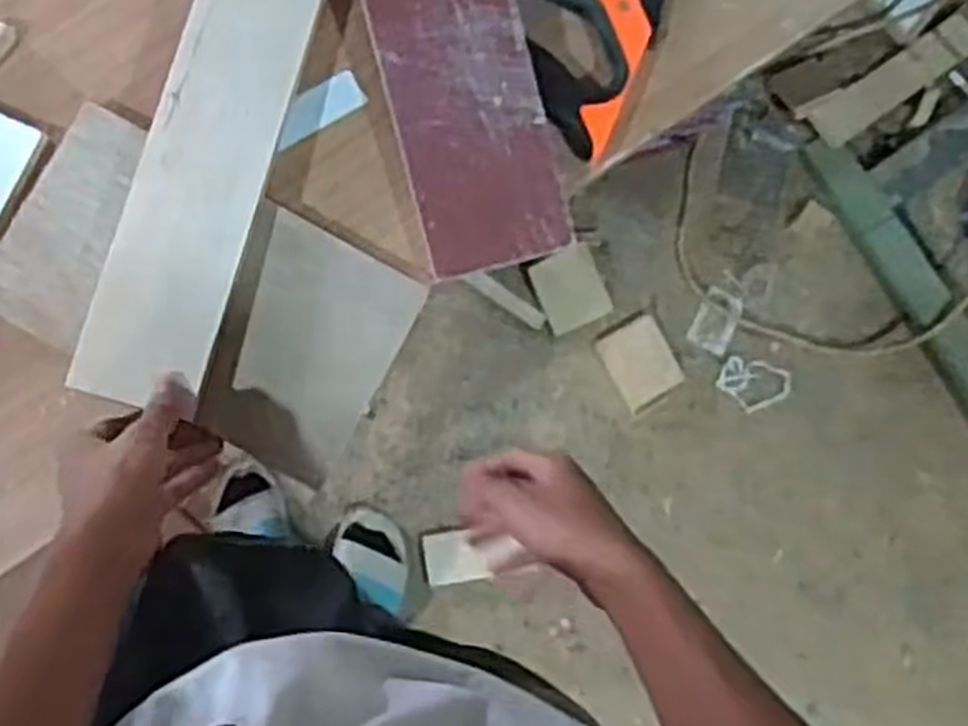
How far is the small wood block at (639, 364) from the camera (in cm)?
145.8
